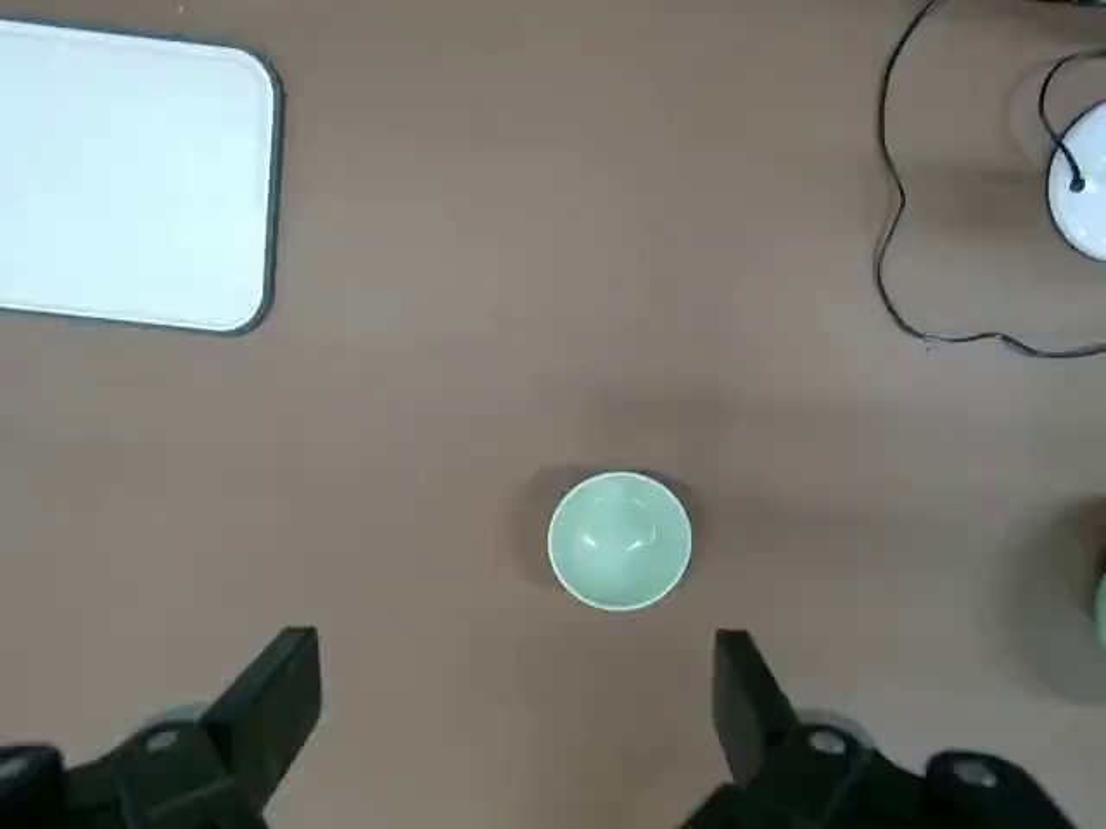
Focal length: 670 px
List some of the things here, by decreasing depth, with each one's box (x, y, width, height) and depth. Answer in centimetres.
light green bowl: [548, 471, 143, 140], 59.9 cm
white rectangular tray: [0, 21, 282, 312], 57.7 cm

